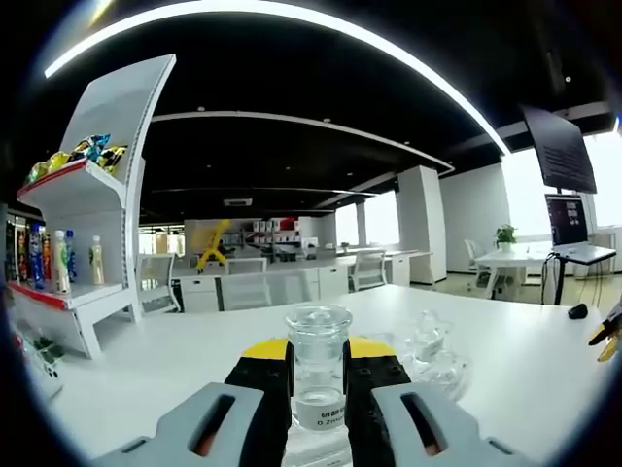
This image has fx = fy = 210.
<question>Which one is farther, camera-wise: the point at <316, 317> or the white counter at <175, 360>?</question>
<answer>the white counter at <175, 360></answer>
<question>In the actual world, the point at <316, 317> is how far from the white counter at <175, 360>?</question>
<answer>about 1.7 feet</answer>
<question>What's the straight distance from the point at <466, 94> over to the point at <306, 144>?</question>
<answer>about 8.8 feet</answer>
